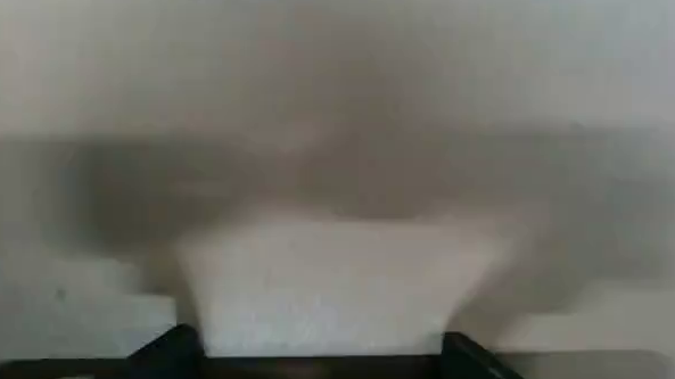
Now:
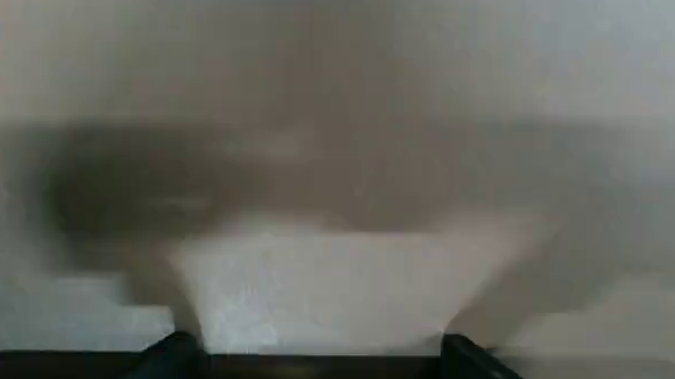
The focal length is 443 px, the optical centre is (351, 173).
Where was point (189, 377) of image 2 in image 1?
on the gripper
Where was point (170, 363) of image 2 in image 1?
on the gripper
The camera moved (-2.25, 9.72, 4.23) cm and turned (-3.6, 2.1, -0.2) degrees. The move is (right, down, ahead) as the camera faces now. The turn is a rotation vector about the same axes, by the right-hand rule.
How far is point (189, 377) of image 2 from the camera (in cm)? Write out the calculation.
In image 1: it moves with the camera, so can't triangulate
Depth by eye: about 13.2 cm
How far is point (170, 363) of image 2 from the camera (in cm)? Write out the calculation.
In image 1: it moves with the camera, so can't triangulate
Depth by eye: about 11.8 cm
